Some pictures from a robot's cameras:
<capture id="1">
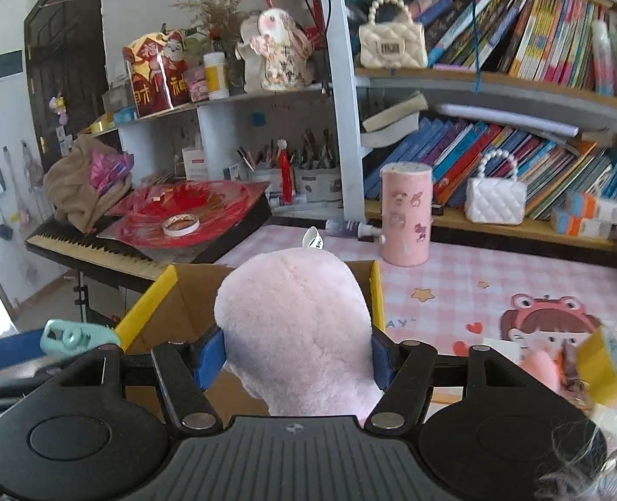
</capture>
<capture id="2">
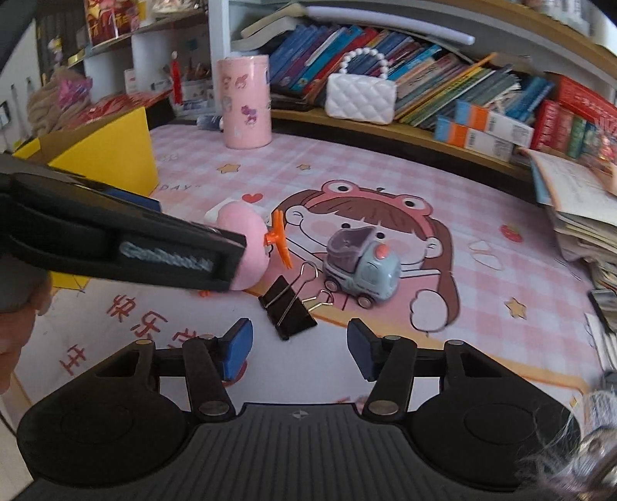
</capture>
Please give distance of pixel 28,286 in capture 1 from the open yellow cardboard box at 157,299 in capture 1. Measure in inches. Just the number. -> 94.8
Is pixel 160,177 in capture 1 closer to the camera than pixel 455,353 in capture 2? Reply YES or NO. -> NO.
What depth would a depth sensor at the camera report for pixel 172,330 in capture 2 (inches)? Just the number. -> 7.6
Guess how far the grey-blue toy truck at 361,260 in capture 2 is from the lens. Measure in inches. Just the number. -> 7.9
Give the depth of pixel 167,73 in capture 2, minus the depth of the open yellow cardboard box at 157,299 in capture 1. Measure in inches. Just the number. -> 15.6
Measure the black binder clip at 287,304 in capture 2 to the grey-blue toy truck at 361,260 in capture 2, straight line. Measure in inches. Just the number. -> 2.4
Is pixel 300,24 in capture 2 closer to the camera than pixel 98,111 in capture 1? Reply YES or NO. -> YES.
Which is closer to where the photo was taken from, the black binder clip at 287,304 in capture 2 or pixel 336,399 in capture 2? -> pixel 336,399 in capture 2
